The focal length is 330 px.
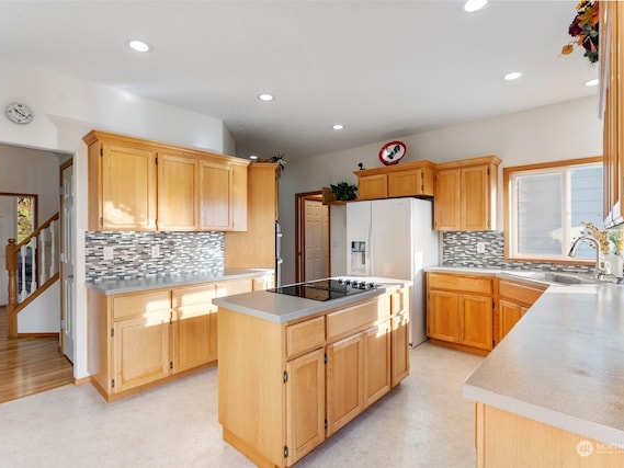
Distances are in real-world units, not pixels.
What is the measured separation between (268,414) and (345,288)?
990 mm

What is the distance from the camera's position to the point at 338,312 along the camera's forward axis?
209 centimetres

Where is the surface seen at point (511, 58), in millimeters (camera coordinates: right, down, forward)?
(1544, -1359, 2609)

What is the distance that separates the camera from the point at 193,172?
3.40m

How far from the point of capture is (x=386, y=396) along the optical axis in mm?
2703

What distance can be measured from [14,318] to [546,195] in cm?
647

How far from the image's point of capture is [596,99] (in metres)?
3.33

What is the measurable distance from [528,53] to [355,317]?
2.35 m

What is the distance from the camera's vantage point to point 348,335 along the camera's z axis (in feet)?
7.12

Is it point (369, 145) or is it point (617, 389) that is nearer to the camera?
point (617, 389)

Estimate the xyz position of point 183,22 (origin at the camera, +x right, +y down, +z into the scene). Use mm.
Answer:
(-821, -1352, 2119)

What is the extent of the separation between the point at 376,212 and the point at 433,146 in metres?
1.24

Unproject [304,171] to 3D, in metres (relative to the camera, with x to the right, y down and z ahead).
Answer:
(-0.14, -1.10, 5.86)

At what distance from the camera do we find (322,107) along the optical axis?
141 inches

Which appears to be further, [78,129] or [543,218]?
[543,218]

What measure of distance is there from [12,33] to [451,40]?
3004 mm

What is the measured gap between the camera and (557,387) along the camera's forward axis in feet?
2.97

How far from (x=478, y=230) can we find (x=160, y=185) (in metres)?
3.46

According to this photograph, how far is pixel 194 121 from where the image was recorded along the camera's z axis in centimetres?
374

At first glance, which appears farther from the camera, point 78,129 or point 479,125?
point 479,125

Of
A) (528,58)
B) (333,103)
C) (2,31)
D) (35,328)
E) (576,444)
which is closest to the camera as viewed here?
(576,444)

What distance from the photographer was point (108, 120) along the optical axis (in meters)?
3.09

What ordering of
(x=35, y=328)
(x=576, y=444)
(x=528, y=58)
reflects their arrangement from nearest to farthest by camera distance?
(x=576, y=444) → (x=528, y=58) → (x=35, y=328)
